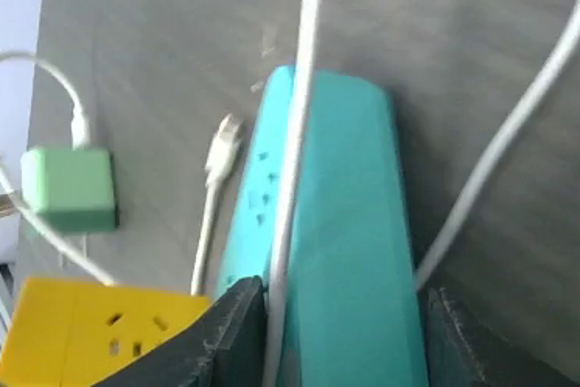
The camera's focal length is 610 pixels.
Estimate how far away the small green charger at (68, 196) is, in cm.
32.0
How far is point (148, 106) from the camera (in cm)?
29.3
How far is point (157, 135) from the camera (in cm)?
28.7
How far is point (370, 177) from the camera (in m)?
0.150
